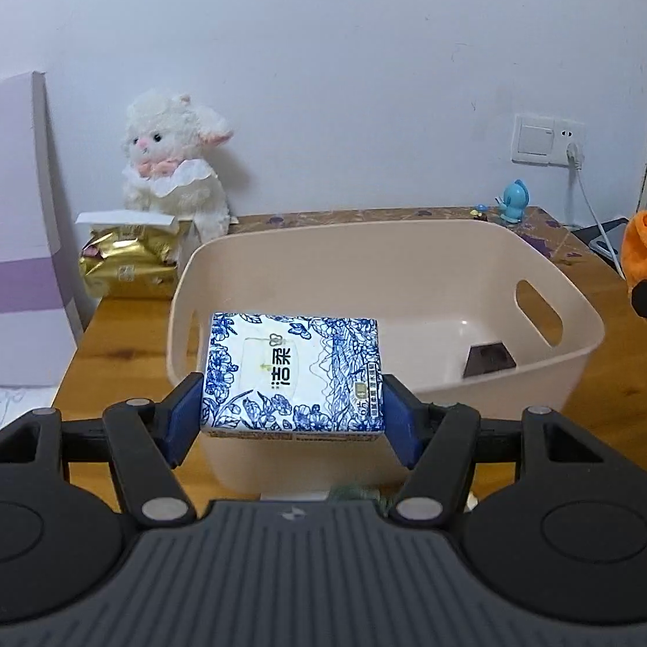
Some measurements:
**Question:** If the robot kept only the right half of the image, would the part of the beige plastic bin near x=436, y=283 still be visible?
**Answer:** yes

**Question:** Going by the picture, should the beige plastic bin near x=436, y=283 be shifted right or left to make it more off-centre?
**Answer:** right

